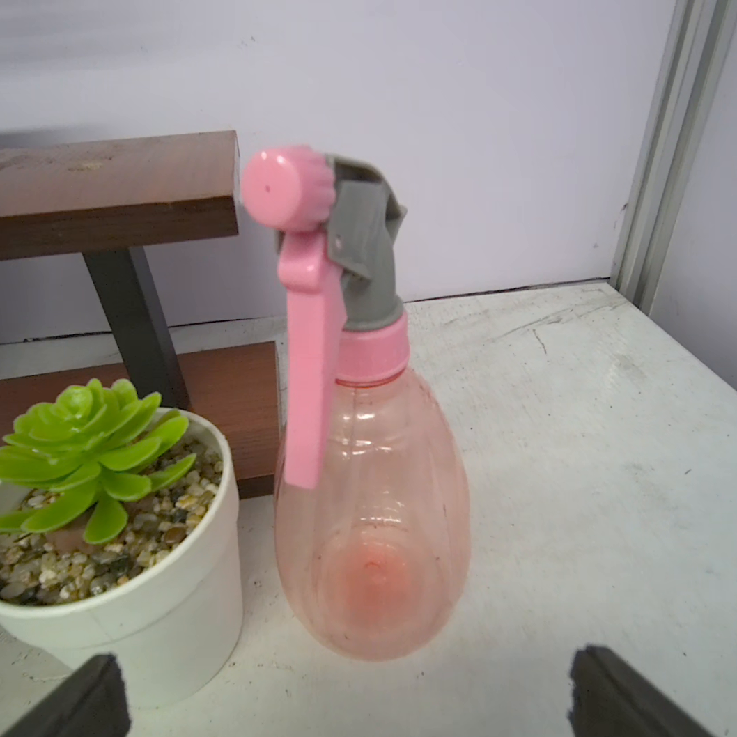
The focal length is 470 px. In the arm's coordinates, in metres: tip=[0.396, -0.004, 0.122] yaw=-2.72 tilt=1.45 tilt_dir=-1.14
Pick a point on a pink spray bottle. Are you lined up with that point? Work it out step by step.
Pink spray bottle: pixel (372, 507)
Where the gripper would land if it went straight down: below the picture
Offset right in the picture ≈ 0.007 m
Offset up in the picture ≈ 0.067 m
Picture right, in the arm's axes = (cos(yaw), sin(yaw)) = (cos(-2.72), sin(-2.72)) = (-0.912, -0.409)
Picture up, in the arm's axes = (-sin(yaw), cos(yaw)) = (0.409, -0.912)
Move = offset right · picture right + offset up · picture up = 0.007 · (-0.912, -0.409) + 0.067 · (0.409, -0.912) = (0.021, -0.064) m
Target = tip + move = (0.396, -0.004) + (0.021, -0.064) = (0.417, -0.068) m
Length of the move = √(0.021² + (-0.064)²) = 0.067 m
Lined up (within 0.02 m)? 0.067 ≥ 0.02, so no
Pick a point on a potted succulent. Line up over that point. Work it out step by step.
Potted succulent: pixel (111, 535)
Where the gripper would land if it went straight down: below the picture
Offset right in the picture ≈ -0.074 m
Offset up in the picture ≈ 0.048 m
Picture right, in the arm's axes = (cos(yaw), sin(yaw)) = (cos(-2.72), sin(-2.72)) = (-0.912, -0.409)
Picture up, in the arm's axes = (-sin(yaw), cos(yaw)) = (0.409, -0.912)
Move = offset right · picture right + offset up · picture up = -0.074 · (-0.912, -0.409) + 0.048 · (0.409, -0.912) = (0.087, -0.014) m
Target = tip + move = (0.396, -0.004) + (0.087, -0.014) = (0.483, -0.018) m
Length of the move = √(0.087² + (-0.014)²) = 0.088 m
Lined up already (within 0.02 m)? 0.088 ≥ 0.02, so no
